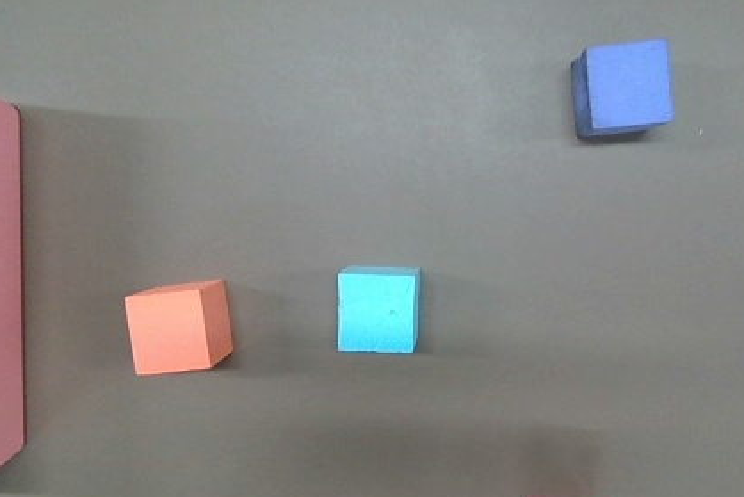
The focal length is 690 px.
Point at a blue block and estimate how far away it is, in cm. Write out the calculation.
Position in the image: (376, 294)
Endpoints: (379, 268), (379, 351)
Size in the image = 351 - 268 = 83 px
True size: about 6.4 cm
Depth = focal length * true size / size in the image = 690 * 6.4 / 83 = 53.2 cm
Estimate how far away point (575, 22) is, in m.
0.548
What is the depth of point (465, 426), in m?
0.594
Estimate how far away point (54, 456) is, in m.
0.608
